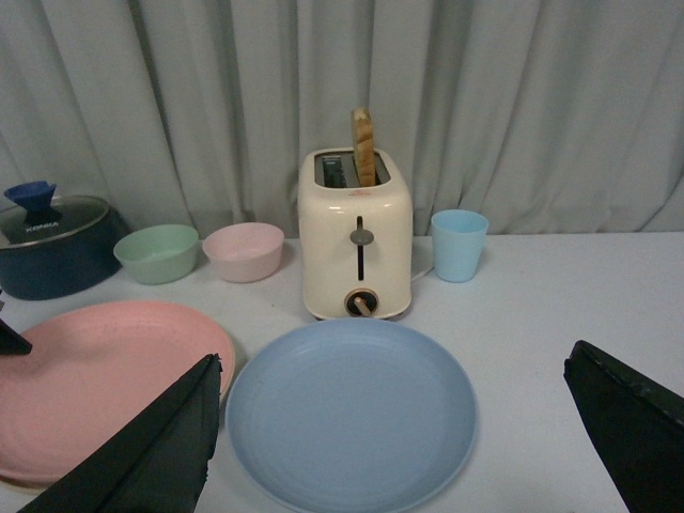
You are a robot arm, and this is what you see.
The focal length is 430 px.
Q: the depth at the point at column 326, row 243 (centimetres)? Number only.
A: 45.9
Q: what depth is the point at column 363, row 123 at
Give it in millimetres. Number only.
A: 482
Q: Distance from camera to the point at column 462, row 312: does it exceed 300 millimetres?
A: Yep.
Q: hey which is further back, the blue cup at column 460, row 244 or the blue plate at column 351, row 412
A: blue cup
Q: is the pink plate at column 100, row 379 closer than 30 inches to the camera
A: Yep.
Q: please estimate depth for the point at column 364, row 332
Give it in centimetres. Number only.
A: 48.7
